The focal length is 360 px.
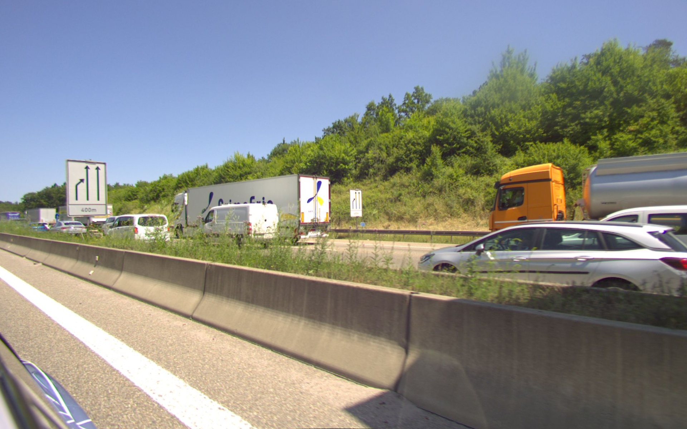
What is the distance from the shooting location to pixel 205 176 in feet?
204

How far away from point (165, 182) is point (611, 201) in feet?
245

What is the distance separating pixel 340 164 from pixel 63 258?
33135 millimetres

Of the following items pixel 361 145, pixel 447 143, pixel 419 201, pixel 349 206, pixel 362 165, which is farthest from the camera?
pixel 361 145

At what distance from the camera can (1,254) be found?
17.7 meters

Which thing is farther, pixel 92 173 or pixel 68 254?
pixel 92 173

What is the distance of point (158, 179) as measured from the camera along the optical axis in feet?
249

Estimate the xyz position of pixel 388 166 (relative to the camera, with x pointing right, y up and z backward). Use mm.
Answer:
(5266, 4747, -37570)

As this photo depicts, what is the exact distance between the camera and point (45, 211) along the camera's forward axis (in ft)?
224

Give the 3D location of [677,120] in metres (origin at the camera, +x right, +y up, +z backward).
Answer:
(22.74, 6.05, -23.90)

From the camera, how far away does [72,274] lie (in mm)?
9543

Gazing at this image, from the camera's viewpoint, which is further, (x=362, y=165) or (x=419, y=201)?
(x=362, y=165)

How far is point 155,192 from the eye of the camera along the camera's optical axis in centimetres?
7313

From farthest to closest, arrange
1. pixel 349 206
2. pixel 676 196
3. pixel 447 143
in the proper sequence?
1. pixel 447 143
2. pixel 349 206
3. pixel 676 196

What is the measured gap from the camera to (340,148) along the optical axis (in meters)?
43.0

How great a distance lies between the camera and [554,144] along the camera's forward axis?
105 feet

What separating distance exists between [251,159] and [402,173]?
3288cm

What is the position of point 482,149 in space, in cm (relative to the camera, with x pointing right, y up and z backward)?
(1207, 514, -2984)

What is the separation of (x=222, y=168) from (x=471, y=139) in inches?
1783

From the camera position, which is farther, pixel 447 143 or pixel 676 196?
pixel 447 143

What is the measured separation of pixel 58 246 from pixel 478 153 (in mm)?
31261

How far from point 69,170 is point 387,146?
31398 mm

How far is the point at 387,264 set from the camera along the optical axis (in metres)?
12.5
